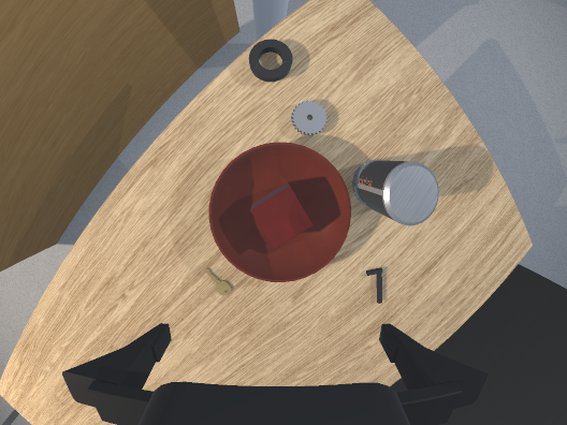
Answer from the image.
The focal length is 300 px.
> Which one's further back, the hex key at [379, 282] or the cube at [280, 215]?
It would be the hex key.
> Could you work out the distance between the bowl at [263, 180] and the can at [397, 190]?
Looks like 17.7cm.
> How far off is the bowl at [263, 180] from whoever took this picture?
The camera is 39.0cm from the bowl at [263, 180].
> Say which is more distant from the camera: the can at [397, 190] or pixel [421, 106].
Pixel [421, 106].
